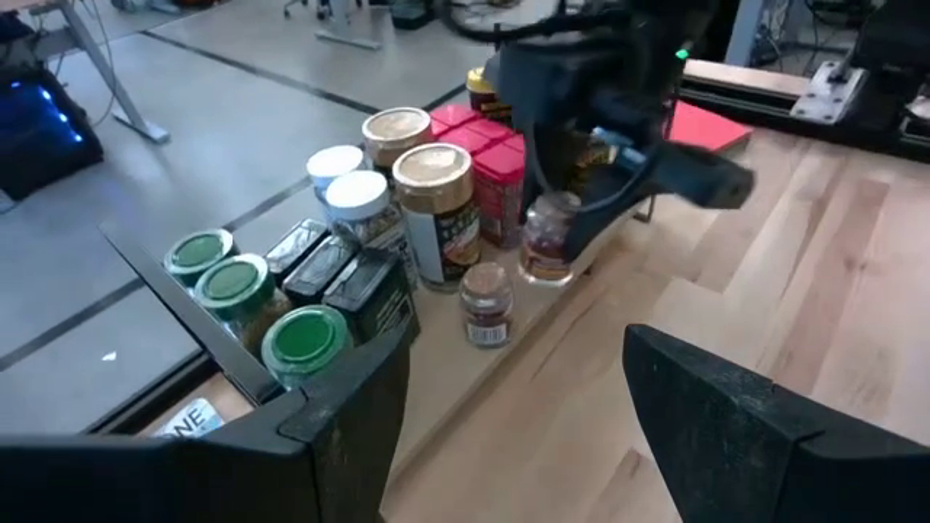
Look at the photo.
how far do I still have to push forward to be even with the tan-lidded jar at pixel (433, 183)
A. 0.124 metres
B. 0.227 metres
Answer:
B
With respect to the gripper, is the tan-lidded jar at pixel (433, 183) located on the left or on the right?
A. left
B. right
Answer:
A
